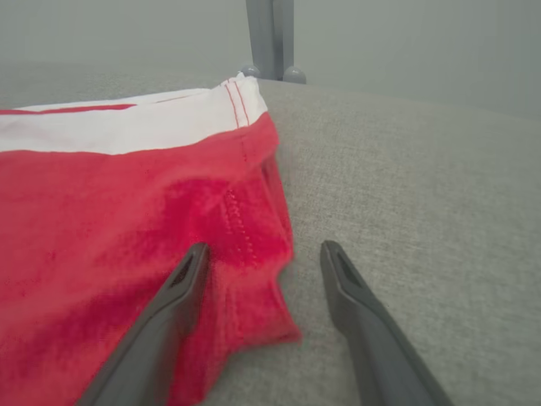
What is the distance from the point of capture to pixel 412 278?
9.3 cm

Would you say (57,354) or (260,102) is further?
(260,102)

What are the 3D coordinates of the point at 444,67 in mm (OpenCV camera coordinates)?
(236, -183, 391)

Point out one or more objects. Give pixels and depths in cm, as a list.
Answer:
- shorts (41,225): 10.3 cm

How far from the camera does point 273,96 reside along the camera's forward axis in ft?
0.615

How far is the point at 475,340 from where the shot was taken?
0.260 ft

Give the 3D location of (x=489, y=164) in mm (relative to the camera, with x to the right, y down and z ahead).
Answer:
(103, -18, 133)

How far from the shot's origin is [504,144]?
0.144 meters

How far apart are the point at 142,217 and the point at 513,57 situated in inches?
18.35

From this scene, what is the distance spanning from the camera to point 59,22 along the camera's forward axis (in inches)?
22.29

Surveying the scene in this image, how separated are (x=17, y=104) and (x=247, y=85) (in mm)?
183

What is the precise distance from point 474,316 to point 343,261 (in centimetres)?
4.3

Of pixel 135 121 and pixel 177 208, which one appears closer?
pixel 177 208

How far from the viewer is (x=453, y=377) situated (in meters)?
0.073

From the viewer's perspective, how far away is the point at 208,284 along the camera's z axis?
90 millimetres

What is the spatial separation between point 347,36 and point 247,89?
346 mm

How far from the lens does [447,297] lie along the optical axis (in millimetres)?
89

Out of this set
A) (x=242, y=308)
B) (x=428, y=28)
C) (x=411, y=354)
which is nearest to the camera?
(x=411, y=354)
